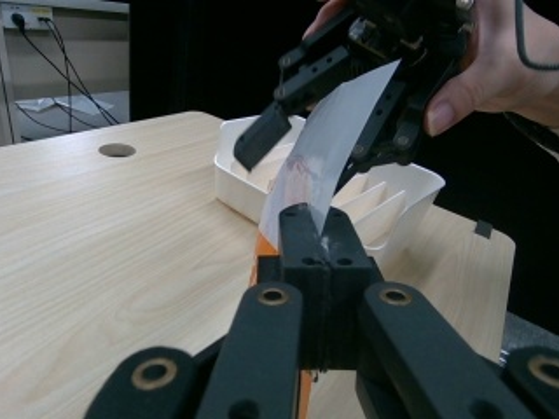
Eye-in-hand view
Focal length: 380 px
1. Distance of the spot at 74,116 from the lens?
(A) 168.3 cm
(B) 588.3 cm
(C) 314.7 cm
A
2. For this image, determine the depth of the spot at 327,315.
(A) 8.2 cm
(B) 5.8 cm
A
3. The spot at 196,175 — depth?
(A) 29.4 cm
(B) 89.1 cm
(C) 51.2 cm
C
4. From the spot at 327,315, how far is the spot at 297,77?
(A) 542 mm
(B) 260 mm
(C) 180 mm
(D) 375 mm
C
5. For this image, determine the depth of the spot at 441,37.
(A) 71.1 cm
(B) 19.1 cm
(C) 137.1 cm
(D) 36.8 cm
B
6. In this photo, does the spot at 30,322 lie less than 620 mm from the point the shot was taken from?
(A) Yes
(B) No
A
